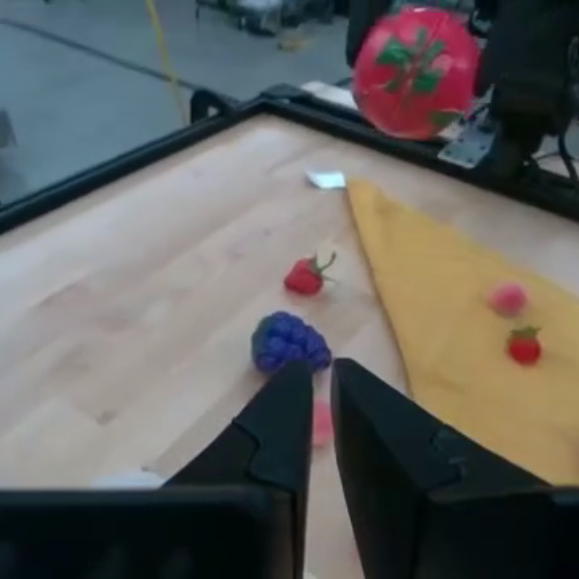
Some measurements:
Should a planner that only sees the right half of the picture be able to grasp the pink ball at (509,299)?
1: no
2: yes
2
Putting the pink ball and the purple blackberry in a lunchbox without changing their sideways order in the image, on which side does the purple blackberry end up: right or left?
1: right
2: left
2
